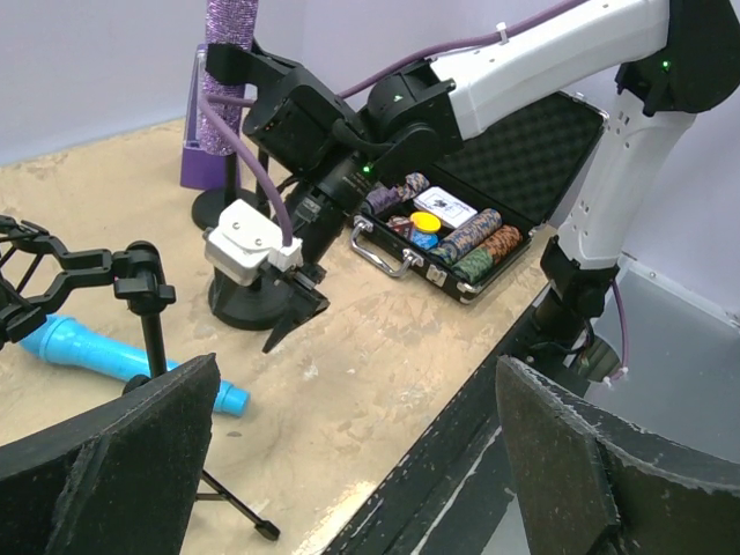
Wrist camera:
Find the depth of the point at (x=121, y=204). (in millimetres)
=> approx. 724 mm
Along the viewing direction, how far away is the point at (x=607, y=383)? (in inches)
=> approx. 25 in
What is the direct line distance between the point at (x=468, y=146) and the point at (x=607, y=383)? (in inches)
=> approx. 18 in
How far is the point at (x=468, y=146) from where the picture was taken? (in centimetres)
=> approx. 86 cm
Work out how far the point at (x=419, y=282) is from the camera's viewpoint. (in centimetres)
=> approx. 72 cm
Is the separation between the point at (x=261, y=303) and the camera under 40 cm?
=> no
